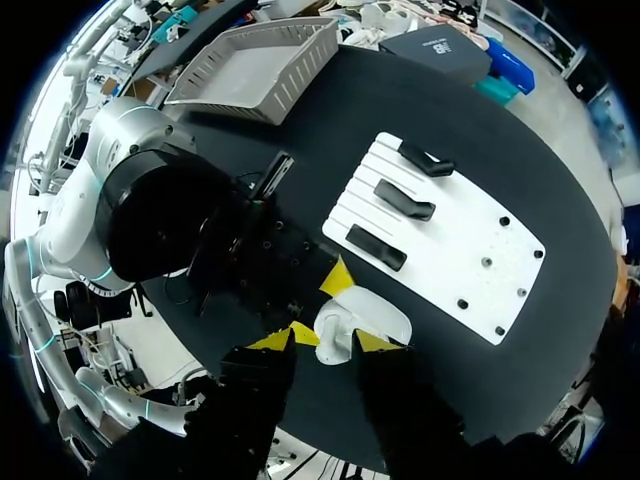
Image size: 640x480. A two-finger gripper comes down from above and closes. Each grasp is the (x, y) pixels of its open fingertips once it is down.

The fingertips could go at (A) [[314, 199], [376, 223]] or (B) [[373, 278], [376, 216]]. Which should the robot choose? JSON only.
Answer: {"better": "B", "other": "slips"}

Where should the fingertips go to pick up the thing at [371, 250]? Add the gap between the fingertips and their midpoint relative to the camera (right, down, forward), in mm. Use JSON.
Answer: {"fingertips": [[366, 262], [385, 231]], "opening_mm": 42, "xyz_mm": [59, -5, 237]}

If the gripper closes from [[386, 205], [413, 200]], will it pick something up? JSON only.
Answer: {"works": false, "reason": "too_narrow"}

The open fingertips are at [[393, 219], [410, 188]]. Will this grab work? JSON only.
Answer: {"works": true}

